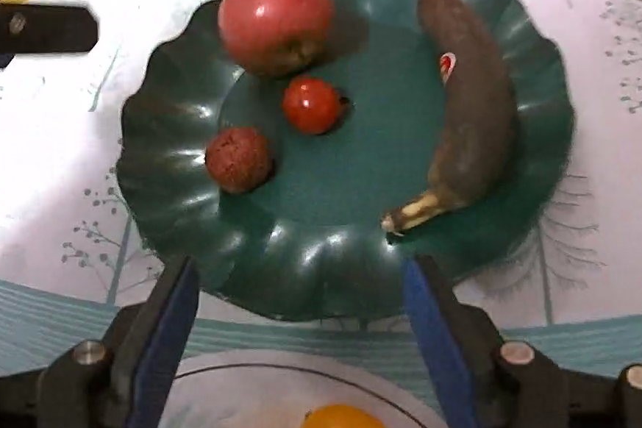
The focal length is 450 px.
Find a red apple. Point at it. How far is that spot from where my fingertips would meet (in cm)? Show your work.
Where the fingertips would meet: pixel (304, 271), depth ≈ 12.9 cm
Red apple: pixel (276, 17), depth ≈ 22.9 cm
Forward = object depth − fingertip depth = 22.9 − 12.9 = 10.0 cm
Right of the fingertips ≈ -1.4 cm
Down from the fingertips ≈ -10.5 cm
Distance = √(forward² + right² + down²) = √(10.0² + (-1.4)² + (-10.5)²) = 14.6 cm
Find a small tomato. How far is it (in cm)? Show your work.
Location: (311, 105)
Edge pixels: (285, 88), (339, 124)
Size in the image = √((339 − 285)² + (124 − 88)²) = 65 px
Real size ≈ 3.3 cm
Distance from the camera = focal length × real size ÷ size in the image = 450 × 3.3 ÷ 65 = 22.8 cm
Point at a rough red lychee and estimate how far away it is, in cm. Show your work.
Location: (237, 160)
Edge pixels: (223, 129), (256, 188)
Size in the image = √((256 − 223)² + (188 − 129)²) = 68 px
Real size ≈ 3.3 cm
Distance from the camera = focal length × real size ÷ size in the image = 450 × 3.3 ÷ 68 = 21.8 cm
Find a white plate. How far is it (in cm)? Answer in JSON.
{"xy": [226, 407], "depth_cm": 16.9}
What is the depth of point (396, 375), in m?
0.163
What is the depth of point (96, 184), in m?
0.258
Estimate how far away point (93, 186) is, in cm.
25.9
